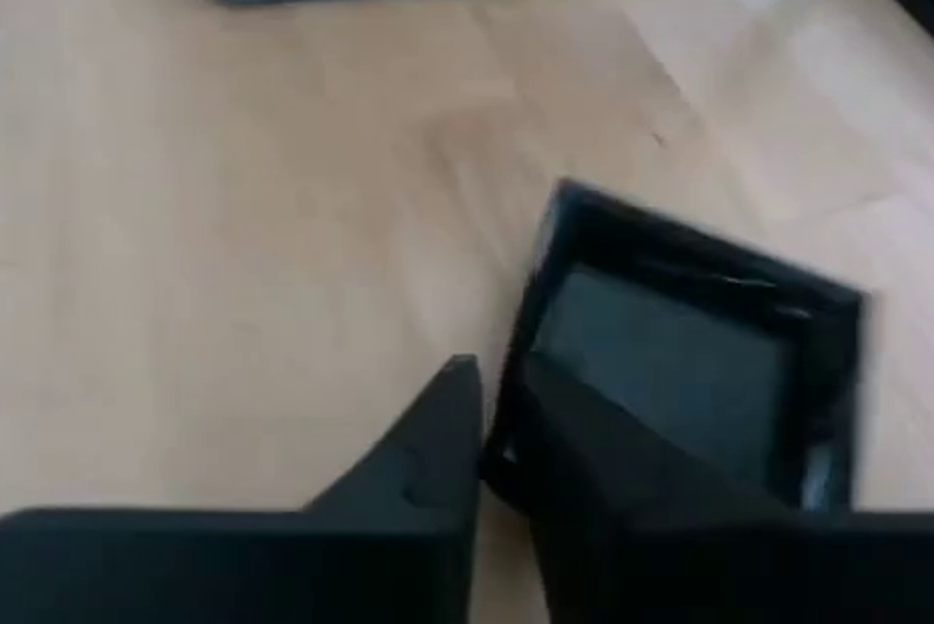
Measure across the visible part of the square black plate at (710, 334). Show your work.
Physical size ≈ 6.3 cm
Edge pixels: (514, 336), (854, 414)
Size in pixels = √((854 − 514)² + (414 − 336)²) = 349 px
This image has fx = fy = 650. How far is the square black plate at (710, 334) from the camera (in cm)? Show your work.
Distance from the camera = focal length × physical size ÷ size in pixels = 650 × 6.3 ÷ 349 = 11.7 cm
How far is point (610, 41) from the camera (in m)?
0.177
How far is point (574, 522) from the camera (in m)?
0.073
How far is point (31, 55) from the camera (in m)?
0.136
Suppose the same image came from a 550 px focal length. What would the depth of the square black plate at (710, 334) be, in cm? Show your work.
Distance from the camera = focal length × physical size ÷ size in pixels = 550 × 6.3 ÷ 349 = 9.9 cm
